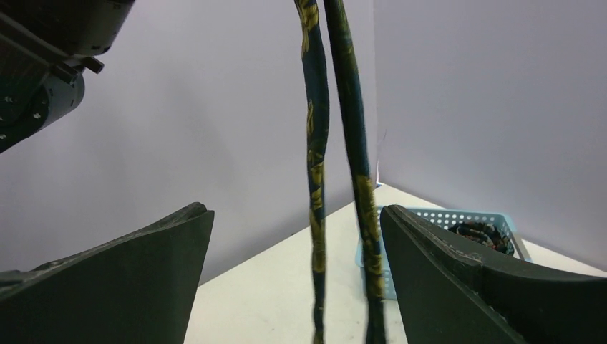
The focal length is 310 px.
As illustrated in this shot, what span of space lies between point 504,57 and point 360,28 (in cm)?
33.7

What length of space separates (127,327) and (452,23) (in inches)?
30.38

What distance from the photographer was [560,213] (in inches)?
24.54

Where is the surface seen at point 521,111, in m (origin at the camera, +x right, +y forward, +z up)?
(0.441, 0.616, 0.120)

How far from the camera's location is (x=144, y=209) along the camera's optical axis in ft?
1.95

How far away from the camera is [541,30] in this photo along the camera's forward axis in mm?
544

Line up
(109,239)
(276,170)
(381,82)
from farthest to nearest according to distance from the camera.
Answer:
(381,82) > (276,170) > (109,239)

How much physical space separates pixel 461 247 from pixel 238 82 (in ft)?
1.98

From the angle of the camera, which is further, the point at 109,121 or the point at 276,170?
the point at 276,170

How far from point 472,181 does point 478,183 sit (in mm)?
16

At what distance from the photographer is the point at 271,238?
2.673 feet

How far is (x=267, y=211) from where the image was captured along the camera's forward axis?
778 millimetres

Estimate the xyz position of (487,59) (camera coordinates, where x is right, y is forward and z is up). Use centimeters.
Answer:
(38.2, 63.0, 22.9)

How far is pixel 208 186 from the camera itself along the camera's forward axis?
2.167ft

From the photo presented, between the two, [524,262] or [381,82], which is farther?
[381,82]

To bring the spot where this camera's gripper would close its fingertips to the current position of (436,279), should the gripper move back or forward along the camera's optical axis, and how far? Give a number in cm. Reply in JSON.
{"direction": "back", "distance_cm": 5.8}

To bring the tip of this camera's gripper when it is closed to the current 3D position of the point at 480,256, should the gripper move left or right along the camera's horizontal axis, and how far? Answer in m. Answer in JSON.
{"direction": "right", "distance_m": 0.051}

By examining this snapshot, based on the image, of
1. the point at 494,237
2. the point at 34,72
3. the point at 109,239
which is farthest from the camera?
the point at 494,237

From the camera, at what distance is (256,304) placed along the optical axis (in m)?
0.61

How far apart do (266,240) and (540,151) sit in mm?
638

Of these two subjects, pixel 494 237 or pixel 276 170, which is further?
pixel 276 170

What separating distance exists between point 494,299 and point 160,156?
603 mm

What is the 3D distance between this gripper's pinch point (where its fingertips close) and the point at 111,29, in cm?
17.9

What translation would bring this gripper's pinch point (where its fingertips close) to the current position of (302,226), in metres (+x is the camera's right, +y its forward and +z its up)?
(0.006, 0.722, -0.136)

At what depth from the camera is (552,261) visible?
0.64m

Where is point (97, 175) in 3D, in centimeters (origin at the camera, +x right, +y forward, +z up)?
(-34.8, 52.7, -0.6)

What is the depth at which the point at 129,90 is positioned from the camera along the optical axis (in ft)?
1.70
